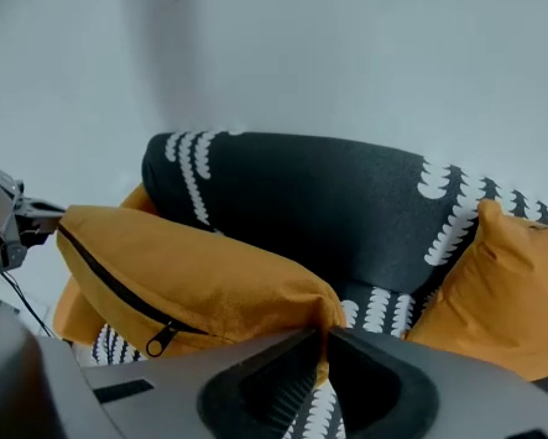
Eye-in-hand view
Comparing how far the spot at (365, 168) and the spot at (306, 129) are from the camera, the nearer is the spot at (365, 168).
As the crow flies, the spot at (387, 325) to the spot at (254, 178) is 41.6cm.
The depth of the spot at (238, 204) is 42.5cm.
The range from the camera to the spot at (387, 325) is 31.4cm.
